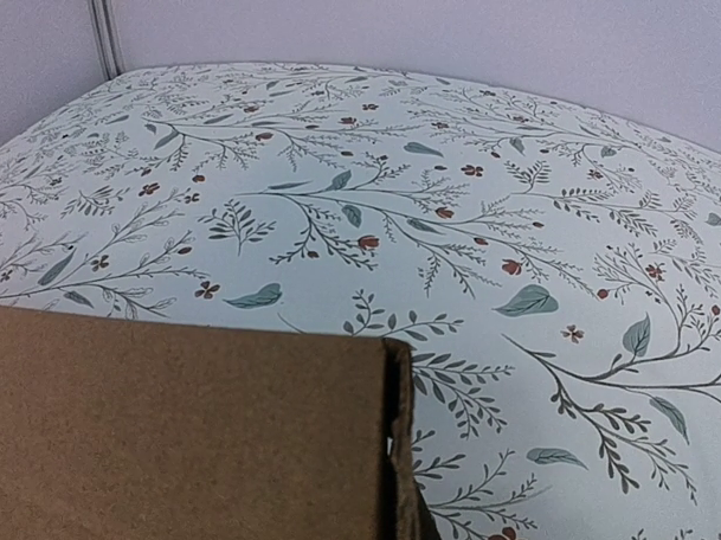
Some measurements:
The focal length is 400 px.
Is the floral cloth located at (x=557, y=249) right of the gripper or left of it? From the hand's current position, the floral cloth located at (x=557, y=249) is to the right.
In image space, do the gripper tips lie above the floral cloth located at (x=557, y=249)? No.
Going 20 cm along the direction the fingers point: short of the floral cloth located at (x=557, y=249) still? no
